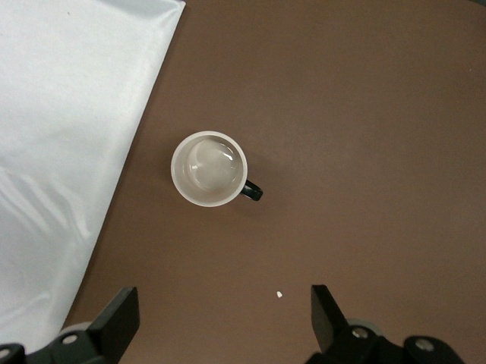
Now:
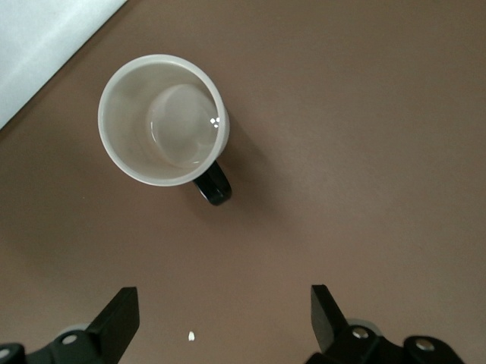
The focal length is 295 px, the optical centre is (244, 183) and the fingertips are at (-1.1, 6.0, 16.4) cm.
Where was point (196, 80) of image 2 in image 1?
[211, 136]
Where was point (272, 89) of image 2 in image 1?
[253, 118]
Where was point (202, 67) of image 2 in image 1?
[210, 127]
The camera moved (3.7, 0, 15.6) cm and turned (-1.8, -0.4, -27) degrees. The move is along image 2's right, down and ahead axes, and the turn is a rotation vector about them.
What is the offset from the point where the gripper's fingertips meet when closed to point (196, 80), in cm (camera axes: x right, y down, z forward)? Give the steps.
Match in image 1: (211, 136)
Lens distortion: small
Without the rotation = (211, 136) rotated by (1.8, 0.4, 27) degrees = (240, 117)
Disparity in x = 240 - 196 = 44 px
Pixels from centre = 240 - 244 = -4 px
Depth = (focal length · move right - pixels from centre · move ahead) / disparity = (295 · 3.7 - (-4) · 15.6) / 44 = (1091.5 - (-62.4)) / 44 = 1153.9 / 44 = 26.2 cm
Right of the camera = (x - centre x) · depth / focal length = (196 - 244) · 26.2 / 295 = -4.3 cm
Down from the camera = (y - centre y) · depth / focal length = (80 - 183) · 26.2 / 295 = -9.1 cm
From the fingertips = (right, down, depth) - fingertips = (-4.3, -9.1, 26.2) - (-1.1, 6.0, 16.4) = (-3.2, -15.1, 9.8) cm
Is that point where the fingertips would close? no
